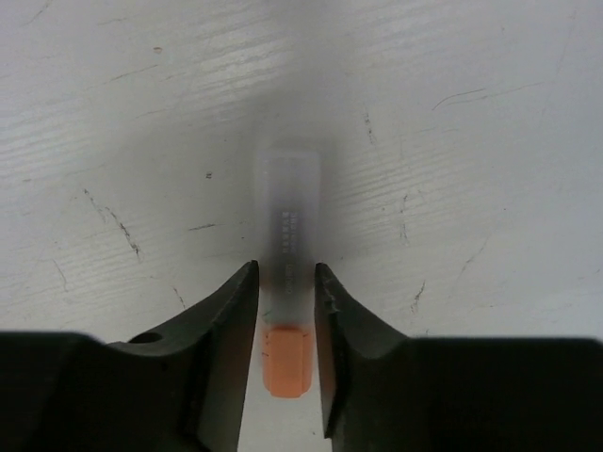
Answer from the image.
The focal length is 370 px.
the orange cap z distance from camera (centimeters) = 16
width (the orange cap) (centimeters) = 2
